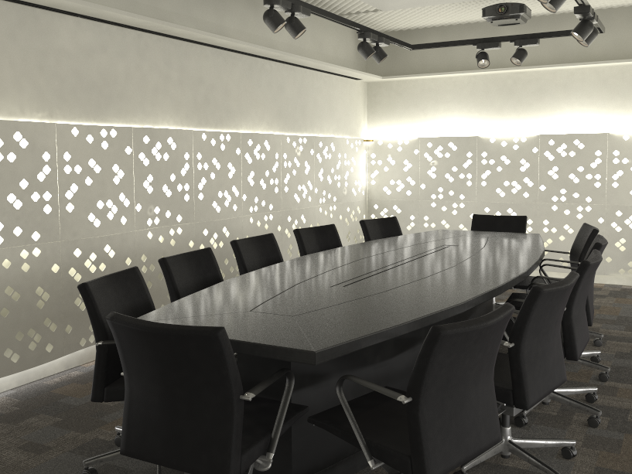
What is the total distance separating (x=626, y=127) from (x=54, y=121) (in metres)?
4.98

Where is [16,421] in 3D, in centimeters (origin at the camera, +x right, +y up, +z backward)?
(-139, -86, -318)

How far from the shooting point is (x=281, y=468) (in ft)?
7.92

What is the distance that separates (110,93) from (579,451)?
3.19 meters

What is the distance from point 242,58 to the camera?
5350 mm

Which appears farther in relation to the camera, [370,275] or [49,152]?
[49,152]

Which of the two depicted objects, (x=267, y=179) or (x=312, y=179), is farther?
(x=312, y=179)

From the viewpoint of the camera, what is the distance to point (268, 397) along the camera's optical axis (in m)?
2.41

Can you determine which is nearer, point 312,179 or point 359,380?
point 359,380

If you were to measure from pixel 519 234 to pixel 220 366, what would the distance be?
11.3 ft

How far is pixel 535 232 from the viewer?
6.63 metres

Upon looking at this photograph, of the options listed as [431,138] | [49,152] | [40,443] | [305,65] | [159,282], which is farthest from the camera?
[431,138]

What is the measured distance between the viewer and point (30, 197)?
11.8ft

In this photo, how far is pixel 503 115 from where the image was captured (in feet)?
22.3

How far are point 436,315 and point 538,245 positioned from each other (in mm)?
2042

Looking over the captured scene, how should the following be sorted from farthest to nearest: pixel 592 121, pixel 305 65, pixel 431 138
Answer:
pixel 431 138, pixel 592 121, pixel 305 65

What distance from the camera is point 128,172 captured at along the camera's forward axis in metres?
4.22

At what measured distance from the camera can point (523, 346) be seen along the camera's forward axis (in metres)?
2.45

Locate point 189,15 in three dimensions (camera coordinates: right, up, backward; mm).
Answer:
(-889, 1551, -4753)

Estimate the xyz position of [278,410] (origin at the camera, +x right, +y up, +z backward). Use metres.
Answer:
(-0.11, -0.53, -2.11)

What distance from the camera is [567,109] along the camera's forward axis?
6.51m

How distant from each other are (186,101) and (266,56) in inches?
39.0

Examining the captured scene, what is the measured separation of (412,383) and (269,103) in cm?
417
